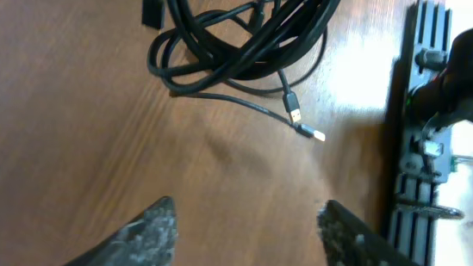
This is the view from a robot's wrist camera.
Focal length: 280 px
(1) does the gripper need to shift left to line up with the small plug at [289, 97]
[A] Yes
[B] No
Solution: [B] No
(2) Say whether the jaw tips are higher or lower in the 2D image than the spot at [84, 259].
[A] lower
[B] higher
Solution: [B] higher
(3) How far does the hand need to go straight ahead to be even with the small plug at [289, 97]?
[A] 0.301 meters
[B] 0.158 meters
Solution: [A] 0.301 meters
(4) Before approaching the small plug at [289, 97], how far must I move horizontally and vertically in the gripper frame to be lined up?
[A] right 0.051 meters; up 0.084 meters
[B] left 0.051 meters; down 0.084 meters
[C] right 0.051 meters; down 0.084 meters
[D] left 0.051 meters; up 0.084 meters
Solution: [C] right 0.051 meters; down 0.084 meters
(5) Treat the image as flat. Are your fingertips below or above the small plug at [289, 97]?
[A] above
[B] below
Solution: [B] below
